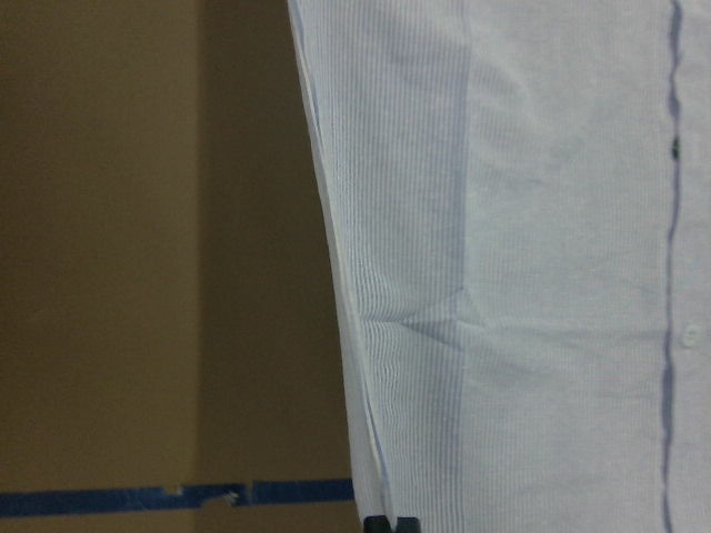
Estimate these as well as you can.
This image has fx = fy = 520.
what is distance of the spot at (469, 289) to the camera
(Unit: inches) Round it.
10in
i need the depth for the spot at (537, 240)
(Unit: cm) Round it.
27cm
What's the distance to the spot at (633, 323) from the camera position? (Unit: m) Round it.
0.28m
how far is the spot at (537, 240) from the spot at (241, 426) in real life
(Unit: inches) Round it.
7in
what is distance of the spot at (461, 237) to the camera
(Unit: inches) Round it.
10in
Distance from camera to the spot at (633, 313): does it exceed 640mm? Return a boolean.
false
